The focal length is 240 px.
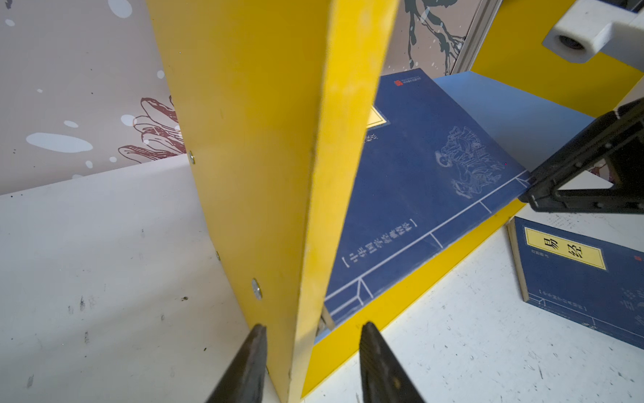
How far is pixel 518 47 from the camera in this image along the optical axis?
1.312 ft

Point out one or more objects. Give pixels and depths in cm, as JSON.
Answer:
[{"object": "loose navy book", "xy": [588, 282], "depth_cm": 32.8}]

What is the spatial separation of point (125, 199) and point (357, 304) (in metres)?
0.38

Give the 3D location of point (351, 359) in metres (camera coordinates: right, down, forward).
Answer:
(0.028, 0.141, 0.244)

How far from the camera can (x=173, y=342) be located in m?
0.23

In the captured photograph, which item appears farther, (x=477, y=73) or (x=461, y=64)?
(x=461, y=64)

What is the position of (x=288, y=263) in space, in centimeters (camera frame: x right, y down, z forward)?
(-1.0, 1.8, 7.6)

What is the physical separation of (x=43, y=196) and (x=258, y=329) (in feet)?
1.44

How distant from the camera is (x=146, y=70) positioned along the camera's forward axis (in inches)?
13.76

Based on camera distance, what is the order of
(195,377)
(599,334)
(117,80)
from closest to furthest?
(195,377) → (599,334) → (117,80)

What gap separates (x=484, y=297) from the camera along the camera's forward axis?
309 mm

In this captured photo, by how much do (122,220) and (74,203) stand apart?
0.08 m

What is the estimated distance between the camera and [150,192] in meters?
0.36

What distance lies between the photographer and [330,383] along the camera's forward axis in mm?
229

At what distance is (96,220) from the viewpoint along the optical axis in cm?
31.3

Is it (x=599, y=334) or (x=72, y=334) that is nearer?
(x=72, y=334)

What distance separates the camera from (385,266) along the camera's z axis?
0.11 meters

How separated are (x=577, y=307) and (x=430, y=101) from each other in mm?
302
